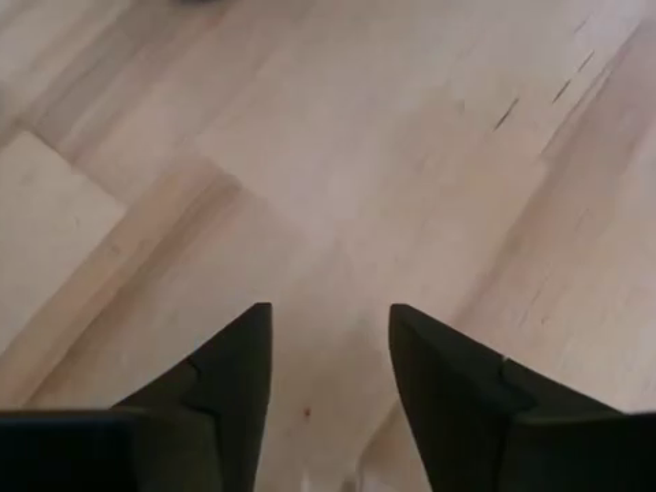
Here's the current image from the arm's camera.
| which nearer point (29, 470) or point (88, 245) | Point (29, 470). |
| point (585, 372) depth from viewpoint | 13.1 centimetres. |
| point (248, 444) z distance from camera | 7.8 centimetres. |
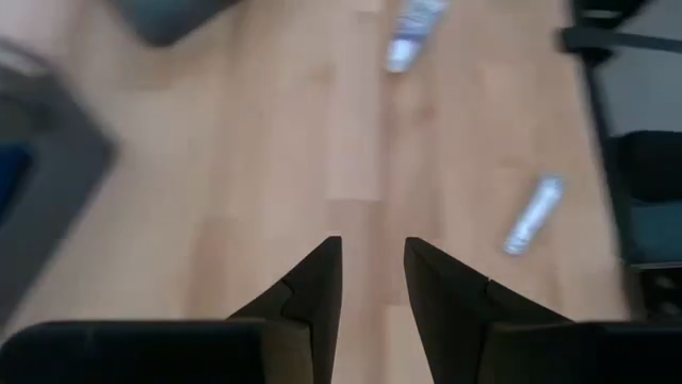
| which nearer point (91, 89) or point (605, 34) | Point (91, 89). |
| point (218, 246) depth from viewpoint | 25.3 centimetres. |
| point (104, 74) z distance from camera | 28.4 centimetres. |
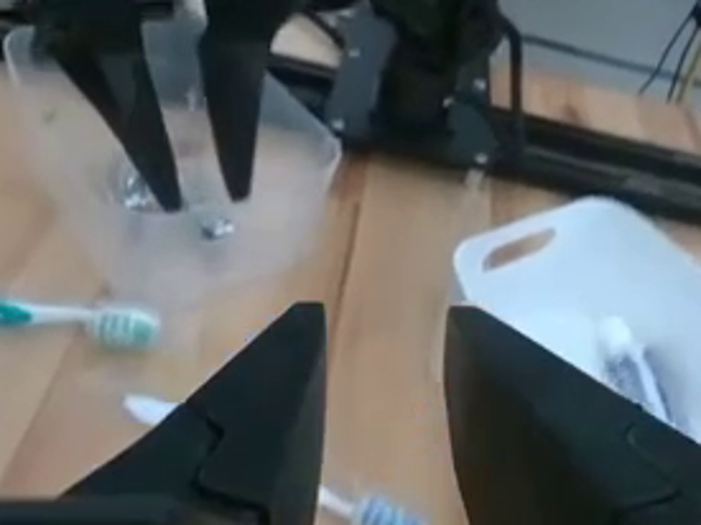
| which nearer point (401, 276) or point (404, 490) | Point (404, 490). |
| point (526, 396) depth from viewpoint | 7.8 centimetres. |
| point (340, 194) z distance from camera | 57.6 centimetres. |
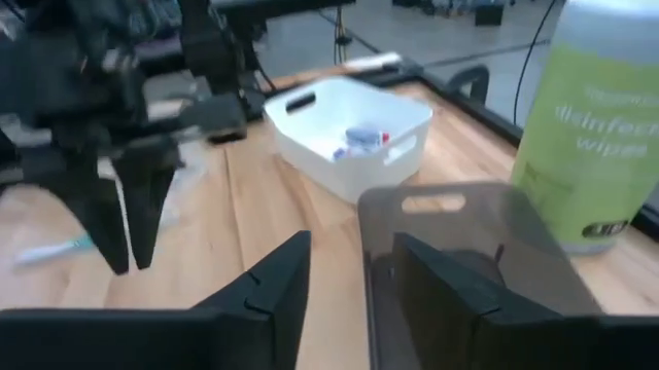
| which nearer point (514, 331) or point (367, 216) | Point (514, 331). |
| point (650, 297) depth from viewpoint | 27.8 centimetres. |
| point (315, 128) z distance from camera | 50.4 centimetres. |
